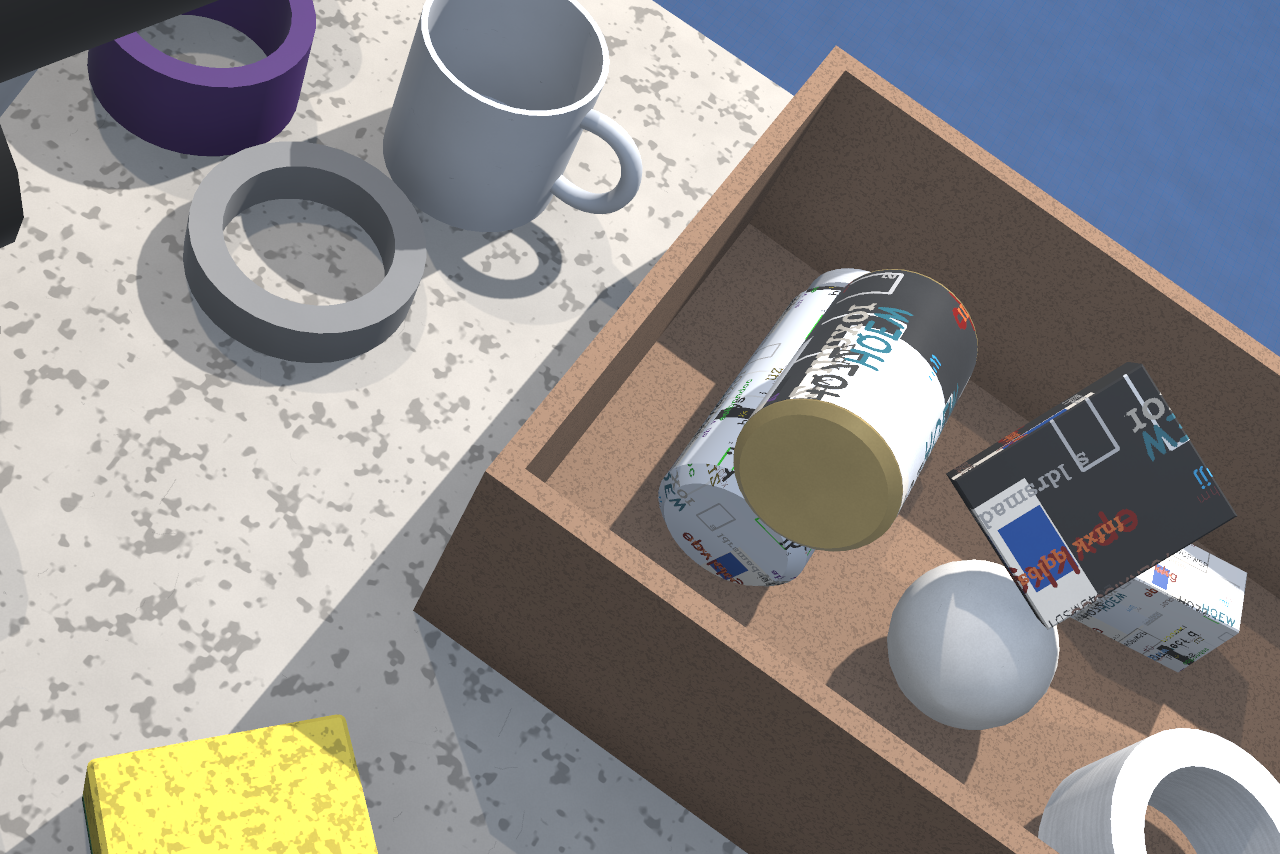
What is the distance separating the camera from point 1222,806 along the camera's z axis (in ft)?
2.318

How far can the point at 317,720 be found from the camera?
1.986ft

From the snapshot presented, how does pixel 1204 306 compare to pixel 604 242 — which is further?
pixel 604 242

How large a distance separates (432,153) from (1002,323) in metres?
0.288

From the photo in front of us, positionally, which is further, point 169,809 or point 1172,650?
point 1172,650

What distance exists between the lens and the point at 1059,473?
0.660 meters

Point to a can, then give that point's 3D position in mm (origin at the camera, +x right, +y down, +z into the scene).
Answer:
(857, 411), at (79, -6, 597)

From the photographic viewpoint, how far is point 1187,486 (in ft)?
2.154

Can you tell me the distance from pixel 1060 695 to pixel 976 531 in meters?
0.087

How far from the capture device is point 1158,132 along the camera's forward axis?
2.110 metres

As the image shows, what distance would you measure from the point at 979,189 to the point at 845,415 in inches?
8.48

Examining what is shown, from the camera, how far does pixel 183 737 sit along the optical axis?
24.55 inches

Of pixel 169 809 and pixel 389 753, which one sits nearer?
pixel 169 809

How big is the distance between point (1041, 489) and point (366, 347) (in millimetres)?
298

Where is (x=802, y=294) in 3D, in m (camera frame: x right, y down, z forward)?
(0.076, -0.062, 0.771)

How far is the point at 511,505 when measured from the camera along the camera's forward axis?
1.939ft

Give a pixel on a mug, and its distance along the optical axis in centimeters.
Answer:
[489, 142], 73.9 centimeters

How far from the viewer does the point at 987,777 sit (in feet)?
2.388

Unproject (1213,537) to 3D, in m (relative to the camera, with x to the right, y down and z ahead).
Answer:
(0.289, 0.056, 0.834)
